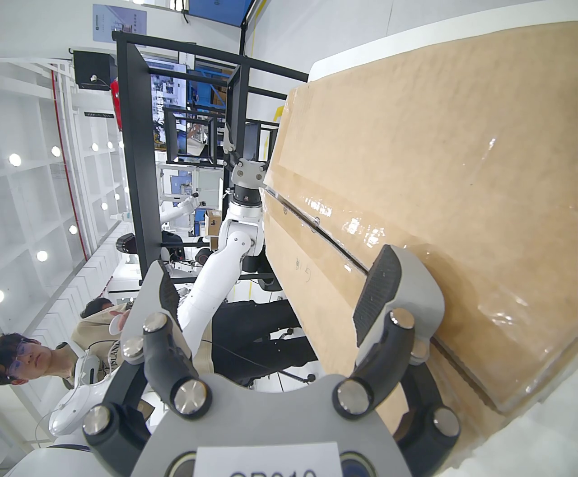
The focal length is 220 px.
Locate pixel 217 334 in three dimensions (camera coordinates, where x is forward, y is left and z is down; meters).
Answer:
(0.923, 0.257, 0.380)

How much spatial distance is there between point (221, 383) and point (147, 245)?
0.873 m

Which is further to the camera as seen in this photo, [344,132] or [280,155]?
[280,155]

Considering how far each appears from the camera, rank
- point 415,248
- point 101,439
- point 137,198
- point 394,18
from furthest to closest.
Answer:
point 394,18 > point 137,198 > point 415,248 > point 101,439

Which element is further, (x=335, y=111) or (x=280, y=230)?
(x=280, y=230)

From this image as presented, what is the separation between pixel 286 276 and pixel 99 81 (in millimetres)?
4614

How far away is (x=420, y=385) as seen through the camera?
0.075m

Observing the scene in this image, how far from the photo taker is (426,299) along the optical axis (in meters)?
0.078

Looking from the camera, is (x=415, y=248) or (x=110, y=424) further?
(x=415, y=248)

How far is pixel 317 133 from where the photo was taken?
19.6 cm

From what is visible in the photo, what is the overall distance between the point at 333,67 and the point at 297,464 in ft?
1.921

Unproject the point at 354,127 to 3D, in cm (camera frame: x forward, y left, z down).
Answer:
(15.4, -5.5, -8.5)

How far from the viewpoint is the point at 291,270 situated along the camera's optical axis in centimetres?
26.0

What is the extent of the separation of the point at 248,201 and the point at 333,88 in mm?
324

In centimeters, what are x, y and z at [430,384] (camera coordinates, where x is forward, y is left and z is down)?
(7.5, -5.4, 4.9)

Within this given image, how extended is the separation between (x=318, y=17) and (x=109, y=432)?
2.314 meters

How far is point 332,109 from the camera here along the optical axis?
0.585 ft

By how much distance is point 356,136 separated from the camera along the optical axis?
153 mm

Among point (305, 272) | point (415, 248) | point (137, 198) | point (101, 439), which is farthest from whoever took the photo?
point (137, 198)

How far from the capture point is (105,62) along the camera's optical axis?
2.931 m

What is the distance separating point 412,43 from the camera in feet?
0.852

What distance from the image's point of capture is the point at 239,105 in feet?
2.315
